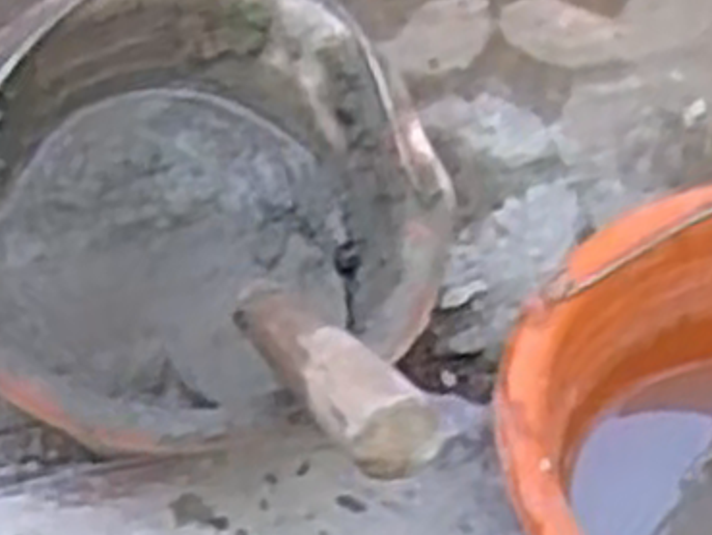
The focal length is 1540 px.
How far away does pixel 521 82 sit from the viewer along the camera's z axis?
962 millimetres

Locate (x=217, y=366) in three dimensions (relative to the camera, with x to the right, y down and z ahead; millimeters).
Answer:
(-67, 47, 735)

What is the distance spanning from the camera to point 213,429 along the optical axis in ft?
2.112

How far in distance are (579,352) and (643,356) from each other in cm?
6.8

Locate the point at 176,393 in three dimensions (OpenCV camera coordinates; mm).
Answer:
(-86, 60, 734)

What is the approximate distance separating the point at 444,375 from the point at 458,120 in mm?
176

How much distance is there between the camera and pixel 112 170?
77.6 centimetres

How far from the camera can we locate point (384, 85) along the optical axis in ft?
2.446

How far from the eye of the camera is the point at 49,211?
0.755 meters

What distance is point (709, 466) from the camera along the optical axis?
0.776 meters

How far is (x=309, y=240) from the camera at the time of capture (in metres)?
0.755

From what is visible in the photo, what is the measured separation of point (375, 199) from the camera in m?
0.749

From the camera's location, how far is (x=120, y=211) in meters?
0.769

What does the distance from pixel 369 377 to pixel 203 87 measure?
286 millimetres

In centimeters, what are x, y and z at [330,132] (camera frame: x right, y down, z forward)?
(-1.3, -6.7, 78.0)
